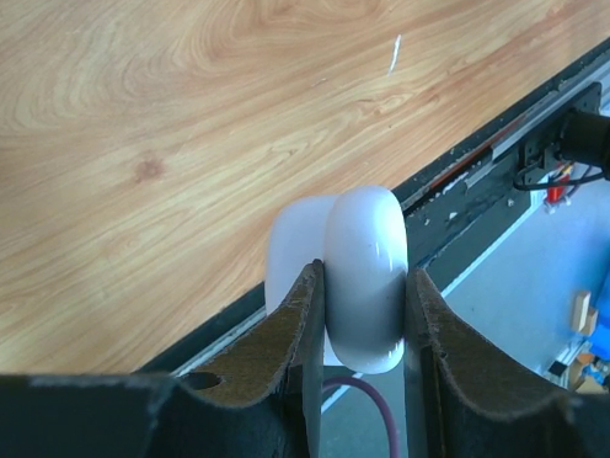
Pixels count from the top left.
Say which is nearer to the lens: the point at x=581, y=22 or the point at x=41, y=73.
the point at x=41, y=73

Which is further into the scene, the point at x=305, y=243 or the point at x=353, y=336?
the point at x=305, y=243

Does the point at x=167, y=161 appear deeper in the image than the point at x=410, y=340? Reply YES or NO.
YES

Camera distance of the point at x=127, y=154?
around 30.1 centimeters

